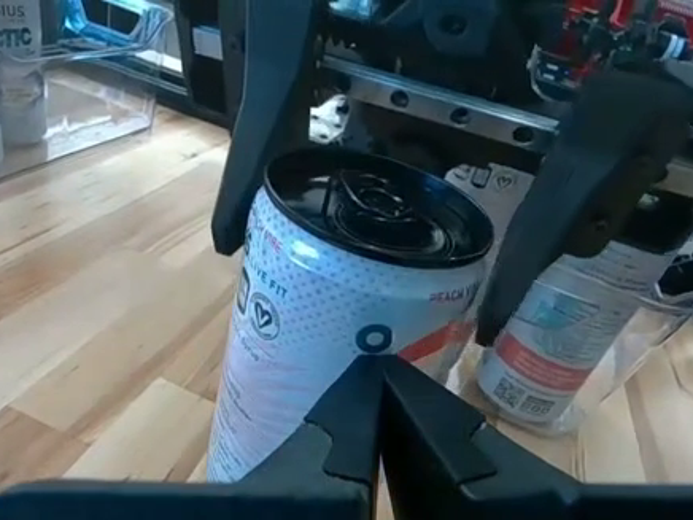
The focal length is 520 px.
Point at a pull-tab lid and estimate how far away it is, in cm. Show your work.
Location: (374, 205)
Endpoints: (267, 168), (488, 248)
Apparent span = sqrt((488 - 267)**2 + (248 - 168)**2) = 235 px
Physical span ~ 5.4 cm
Distance from the camera = focal length * physical span / apparent span = 520 * 5.4 / 235 = 11.9 cm
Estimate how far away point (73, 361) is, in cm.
25.8
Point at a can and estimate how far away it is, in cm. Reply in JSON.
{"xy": [371, 237], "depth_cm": 10.7}
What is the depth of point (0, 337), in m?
0.259
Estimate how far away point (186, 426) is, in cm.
24.3
